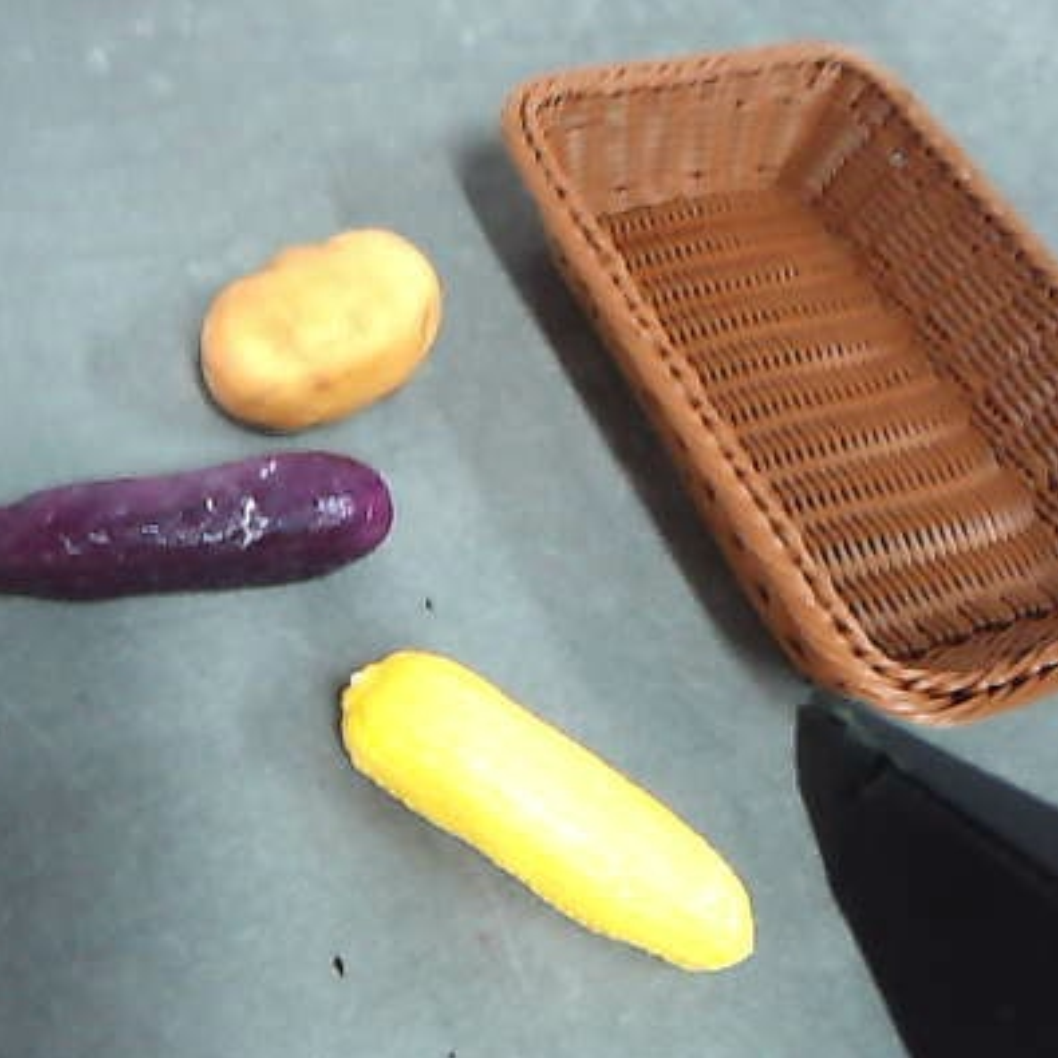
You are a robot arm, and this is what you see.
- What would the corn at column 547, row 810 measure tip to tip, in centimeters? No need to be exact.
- 14 centimetres
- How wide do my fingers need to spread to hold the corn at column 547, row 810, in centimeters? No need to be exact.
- 4 centimetres
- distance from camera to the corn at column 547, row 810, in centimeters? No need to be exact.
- 34 centimetres
